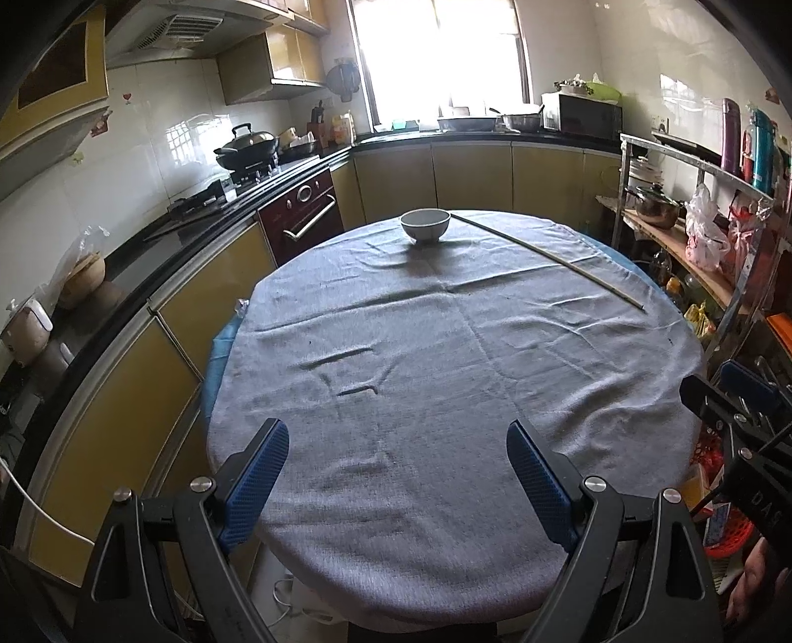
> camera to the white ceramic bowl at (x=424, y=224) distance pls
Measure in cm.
From the viewpoint of this photo, the white ceramic bowl at (x=424, y=224) is 61.1 cm away.
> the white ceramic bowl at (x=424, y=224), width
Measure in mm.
Measured across, the white ceramic bowl at (x=424, y=224) comes to 101 mm.
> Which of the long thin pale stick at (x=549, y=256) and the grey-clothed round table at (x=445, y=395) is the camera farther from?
Ranking the long thin pale stick at (x=549, y=256) and the grey-clothed round table at (x=445, y=395) by depth, the farther comes out as the long thin pale stick.
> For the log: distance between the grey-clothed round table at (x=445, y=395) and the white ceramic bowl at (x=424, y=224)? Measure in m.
The distance from the grey-clothed round table at (x=445, y=395) to the white ceramic bowl at (x=424, y=224) is 0.404 m.
